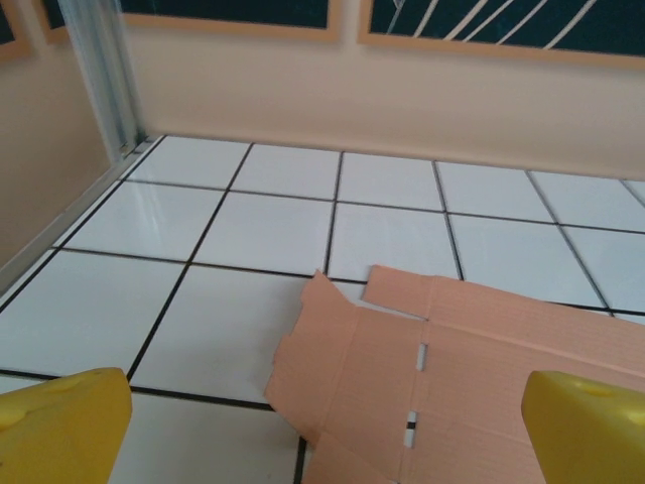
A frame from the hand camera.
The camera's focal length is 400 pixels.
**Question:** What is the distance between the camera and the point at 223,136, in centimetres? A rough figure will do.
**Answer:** The depth is 48 centimetres.

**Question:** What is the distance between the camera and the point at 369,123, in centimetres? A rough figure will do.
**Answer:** The depth is 45 centimetres.

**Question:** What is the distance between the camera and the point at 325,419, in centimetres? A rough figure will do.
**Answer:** The depth is 20 centimetres.

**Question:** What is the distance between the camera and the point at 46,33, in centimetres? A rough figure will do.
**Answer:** The depth is 36 centimetres.

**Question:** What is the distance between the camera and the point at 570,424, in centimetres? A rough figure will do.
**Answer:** The depth is 8 centimetres.

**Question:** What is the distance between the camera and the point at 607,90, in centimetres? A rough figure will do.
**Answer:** The depth is 40 centimetres.

